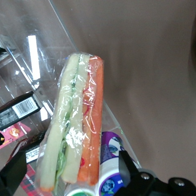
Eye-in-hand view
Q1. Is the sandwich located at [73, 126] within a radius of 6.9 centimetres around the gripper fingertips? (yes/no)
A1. yes

